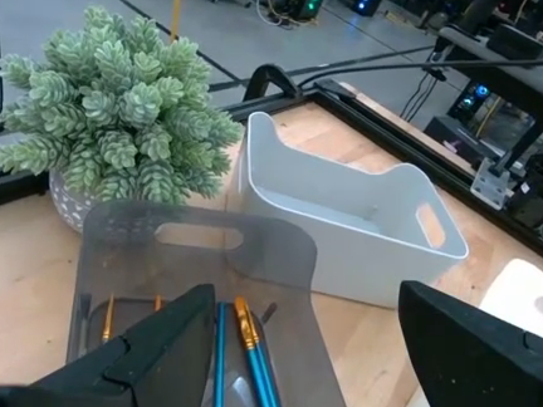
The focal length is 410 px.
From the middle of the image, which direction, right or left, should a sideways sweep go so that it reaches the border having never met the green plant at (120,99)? right
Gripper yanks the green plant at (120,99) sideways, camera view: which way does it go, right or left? right
